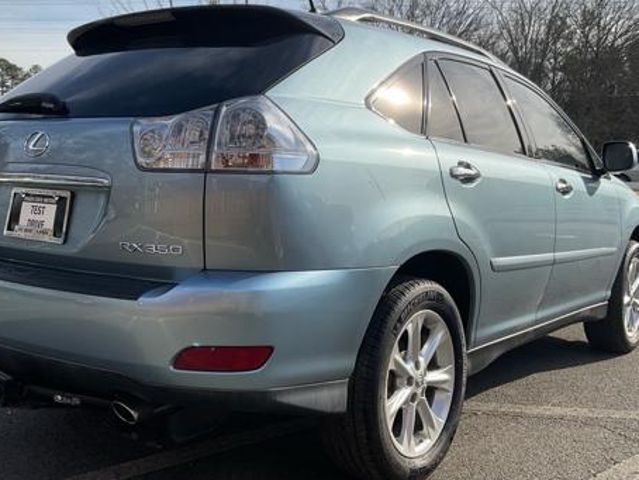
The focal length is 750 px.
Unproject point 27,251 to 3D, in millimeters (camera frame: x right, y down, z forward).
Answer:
(-1078, 41, 2742)

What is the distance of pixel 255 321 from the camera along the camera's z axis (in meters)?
2.32

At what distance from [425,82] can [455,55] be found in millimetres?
433

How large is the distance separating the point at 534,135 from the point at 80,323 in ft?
8.81

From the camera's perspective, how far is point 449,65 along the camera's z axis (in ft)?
11.5

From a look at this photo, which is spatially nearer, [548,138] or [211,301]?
[211,301]

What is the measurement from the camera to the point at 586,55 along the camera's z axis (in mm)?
56543

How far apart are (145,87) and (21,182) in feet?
1.95

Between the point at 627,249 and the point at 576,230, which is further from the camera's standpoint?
the point at 627,249

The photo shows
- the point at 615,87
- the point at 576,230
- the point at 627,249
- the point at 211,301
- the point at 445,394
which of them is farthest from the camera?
the point at 615,87

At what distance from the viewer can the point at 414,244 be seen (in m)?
2.83

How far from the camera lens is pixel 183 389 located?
2383 millimetres

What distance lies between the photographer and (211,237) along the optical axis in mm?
2375

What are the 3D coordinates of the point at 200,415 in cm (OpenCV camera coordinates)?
(-41, 60, 256)

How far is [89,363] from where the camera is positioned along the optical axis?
8.06ft

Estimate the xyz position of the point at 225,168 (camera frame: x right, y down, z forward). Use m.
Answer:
(-0.30, -0.23, 2.38)

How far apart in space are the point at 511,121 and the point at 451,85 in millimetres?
613

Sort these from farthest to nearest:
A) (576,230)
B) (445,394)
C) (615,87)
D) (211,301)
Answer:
1. (615,87)
2. (576,230)
3. (445,394)
4. (211,301)

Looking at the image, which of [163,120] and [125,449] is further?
[125,449]

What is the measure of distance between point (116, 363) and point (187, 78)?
1.01 m

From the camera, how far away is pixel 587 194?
4.46 m

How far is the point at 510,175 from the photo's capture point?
141 inches

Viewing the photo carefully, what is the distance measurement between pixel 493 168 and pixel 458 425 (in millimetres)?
1193
